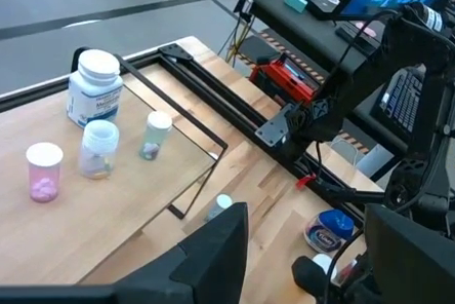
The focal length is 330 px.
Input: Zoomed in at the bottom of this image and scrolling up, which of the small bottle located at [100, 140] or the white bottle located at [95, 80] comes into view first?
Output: the small bottle
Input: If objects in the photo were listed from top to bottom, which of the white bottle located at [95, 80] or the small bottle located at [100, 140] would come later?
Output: the small bottle
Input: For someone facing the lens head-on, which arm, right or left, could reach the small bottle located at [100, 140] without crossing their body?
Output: right
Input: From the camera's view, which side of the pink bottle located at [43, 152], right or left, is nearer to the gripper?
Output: right
